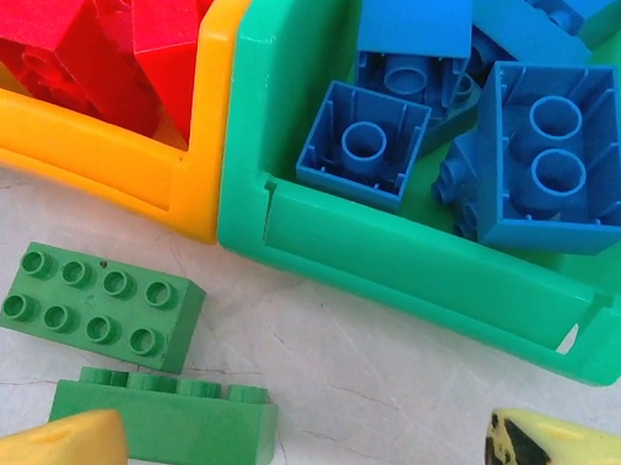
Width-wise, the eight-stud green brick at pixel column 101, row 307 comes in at 3 centimetres.
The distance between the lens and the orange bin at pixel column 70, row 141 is 16 centimetres.
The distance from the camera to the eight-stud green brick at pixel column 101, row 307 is 16 centimetres.
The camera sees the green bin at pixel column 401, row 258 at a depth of 13 centimetres.
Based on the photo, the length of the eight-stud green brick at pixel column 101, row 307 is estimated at 7 centimetres.
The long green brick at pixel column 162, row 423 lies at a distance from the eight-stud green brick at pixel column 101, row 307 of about 5 centimetres.
